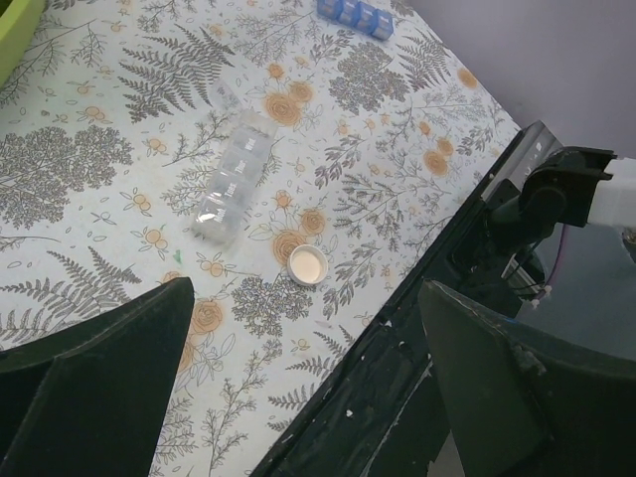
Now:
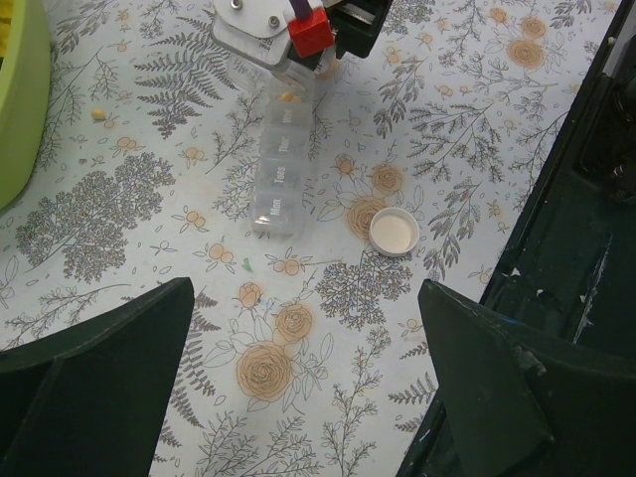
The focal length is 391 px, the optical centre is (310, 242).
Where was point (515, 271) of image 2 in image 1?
[388, 323]
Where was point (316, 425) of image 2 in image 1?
[201, 410]
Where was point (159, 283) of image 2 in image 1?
[90, 250]
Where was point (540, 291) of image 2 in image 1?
[402, 343]
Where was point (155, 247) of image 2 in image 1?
[95, 215]
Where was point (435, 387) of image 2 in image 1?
[307, 398]
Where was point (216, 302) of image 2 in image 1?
[140, 280]
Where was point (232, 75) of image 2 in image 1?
[210, 91]
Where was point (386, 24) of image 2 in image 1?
[344, 101]
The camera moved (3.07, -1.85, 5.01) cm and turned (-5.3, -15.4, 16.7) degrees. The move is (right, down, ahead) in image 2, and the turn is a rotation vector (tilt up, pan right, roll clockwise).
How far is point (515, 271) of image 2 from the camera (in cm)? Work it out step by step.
Match in image 1: (388, 323)
Lens distortion: small
With the camera's turn undone = (388, 323) rotated by (5.3, 15.4, -16.7) degrees = (521, 248)
Disparity in y = 248 − 271 = -23 px
Pixels from centre = 248 − 242 = 6 px
Depth = (focal length × move down − pixels from centre × move ahead) ÷ disparity = (391 × (-1.85) − 6 × 5.01) ÷ (-23) = (-723.35 − 30.06) ÷ (-23) = -753.41 ÷ (-23) = 32.8 cm
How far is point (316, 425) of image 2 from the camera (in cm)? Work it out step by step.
Match in image 1: (201, 410)
Lens distortion: small
With the camera's turn undone = (201, 410) rotated by (5.3, 15.4, -16.7) degrees = (354, 374)
Disparity in y = 374 − 425 = -51 px
Pixels from centre = 374 − 242 = 132 px
Depth = (focal length × move down − pixels from centre × move ahead) ÷ disparity = (391 × (-1.85) − 132 × 5.01) ÷ (-51) = (-723.35 − 661.32) ÷ (-51) = -1384.67 ÷ (-51) = 27.2 cm
